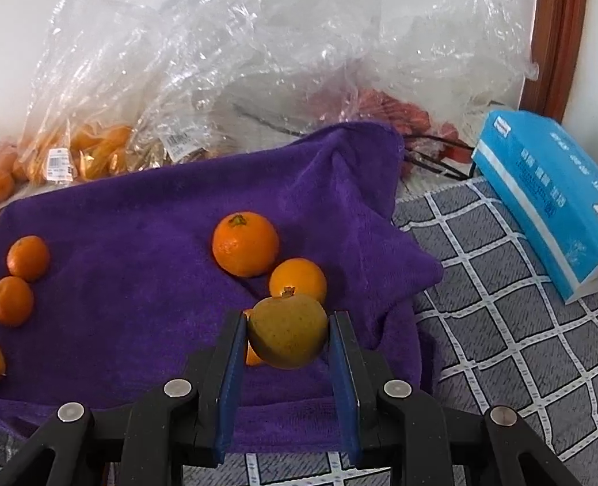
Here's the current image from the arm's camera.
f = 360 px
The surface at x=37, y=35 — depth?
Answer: 300 millimetres.
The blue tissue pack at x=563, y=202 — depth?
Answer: 188 millimetres.
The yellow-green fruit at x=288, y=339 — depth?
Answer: 109 millimetres.
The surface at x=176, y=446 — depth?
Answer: 61 millimetres.
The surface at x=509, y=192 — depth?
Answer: 244 millimetres.
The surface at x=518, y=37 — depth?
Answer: 272 millimetres.
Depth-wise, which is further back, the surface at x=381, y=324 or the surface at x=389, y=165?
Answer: The surface at x=389, y=165.
